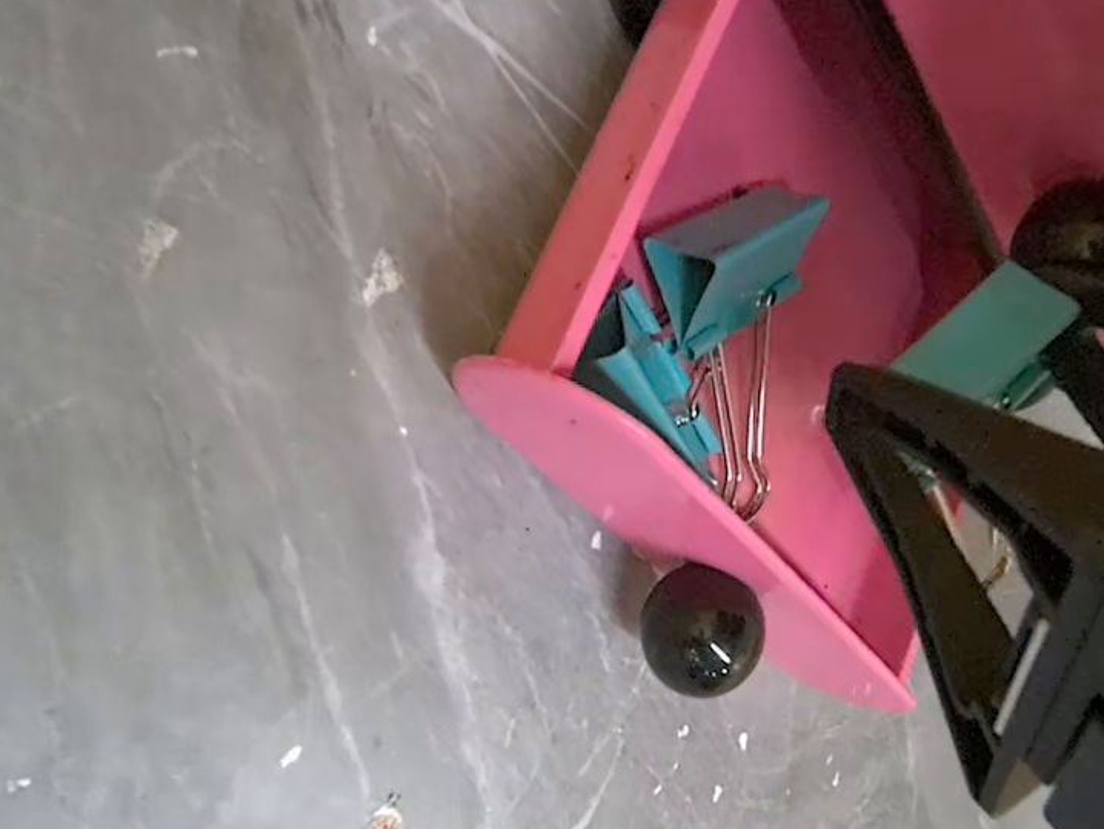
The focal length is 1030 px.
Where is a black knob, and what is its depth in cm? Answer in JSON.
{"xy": [703, 629], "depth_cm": 24.0}
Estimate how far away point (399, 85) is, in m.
0.200
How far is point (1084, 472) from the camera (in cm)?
15.2
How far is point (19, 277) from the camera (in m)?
0.152
